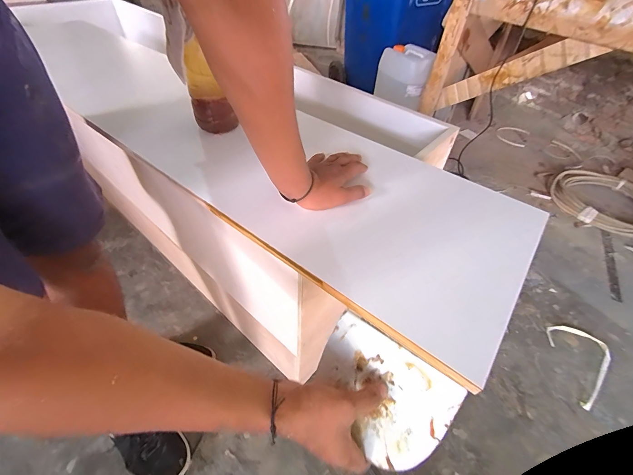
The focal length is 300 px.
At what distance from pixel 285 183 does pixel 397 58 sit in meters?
1.521

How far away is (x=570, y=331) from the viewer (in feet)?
3.232

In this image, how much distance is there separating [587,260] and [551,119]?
3.615 ft

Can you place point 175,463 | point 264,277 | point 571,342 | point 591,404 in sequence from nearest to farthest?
point 264,277
point 175,463
point 591,404
point 571,342

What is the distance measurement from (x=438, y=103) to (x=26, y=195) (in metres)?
1.595

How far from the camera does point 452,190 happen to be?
0.496 metres

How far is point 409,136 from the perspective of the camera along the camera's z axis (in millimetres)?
746

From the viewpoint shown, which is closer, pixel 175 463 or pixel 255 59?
pixel 255 59

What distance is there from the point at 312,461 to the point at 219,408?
1.969 ft

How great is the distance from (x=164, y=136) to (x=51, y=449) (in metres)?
0.774

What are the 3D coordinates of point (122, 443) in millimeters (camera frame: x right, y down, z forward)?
(-435, 462, 675)

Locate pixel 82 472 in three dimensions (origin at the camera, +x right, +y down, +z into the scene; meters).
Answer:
(-0.526, 0.529, 0.676)

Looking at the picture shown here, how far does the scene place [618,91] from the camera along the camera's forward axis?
1.626 m

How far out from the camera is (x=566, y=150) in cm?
184.3

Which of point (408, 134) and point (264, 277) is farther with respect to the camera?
point (408, 134)

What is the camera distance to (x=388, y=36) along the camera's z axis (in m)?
1.676

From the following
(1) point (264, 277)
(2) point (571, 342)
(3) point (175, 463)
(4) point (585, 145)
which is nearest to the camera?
(1) point (264, 277)

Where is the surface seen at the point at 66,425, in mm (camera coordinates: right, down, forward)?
(-168, 126, 202)

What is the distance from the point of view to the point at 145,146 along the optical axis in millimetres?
531

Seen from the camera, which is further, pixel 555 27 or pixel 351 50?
pixel 351 50

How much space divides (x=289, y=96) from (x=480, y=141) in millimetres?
1953

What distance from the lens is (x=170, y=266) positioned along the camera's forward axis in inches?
42.30

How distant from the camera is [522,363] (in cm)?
90.5
